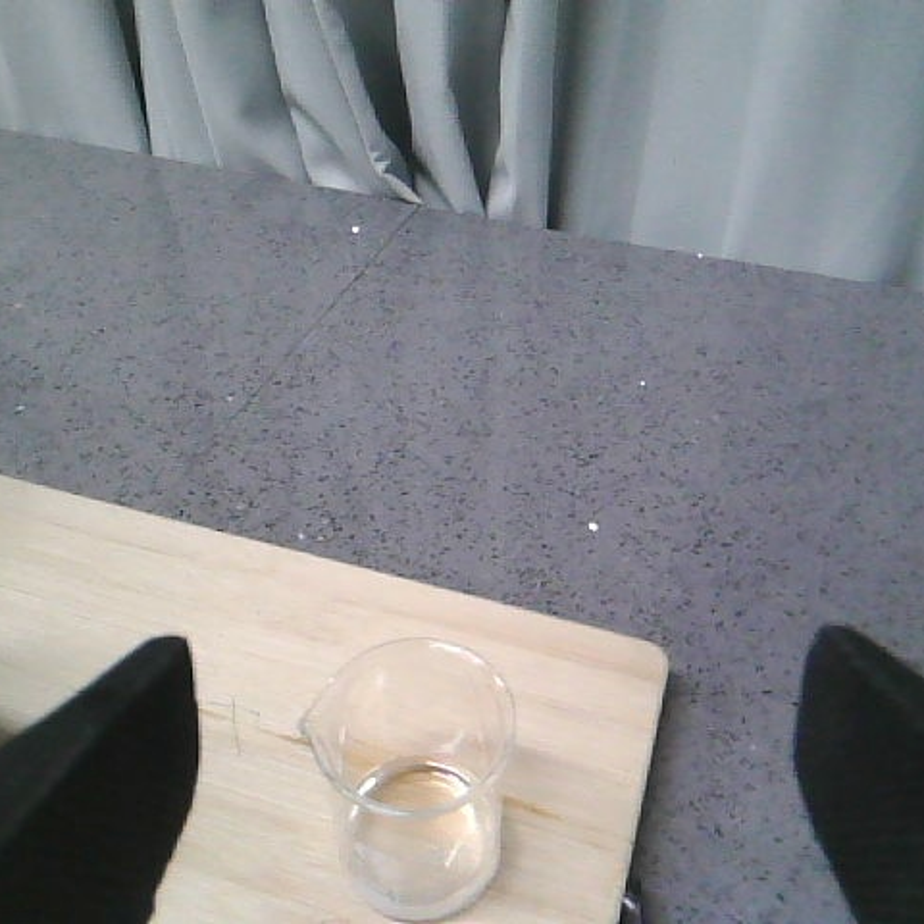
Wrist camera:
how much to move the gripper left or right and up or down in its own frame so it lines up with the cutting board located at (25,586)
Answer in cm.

16.8 left; 9.3 down

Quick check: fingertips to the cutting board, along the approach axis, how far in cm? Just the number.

19.7

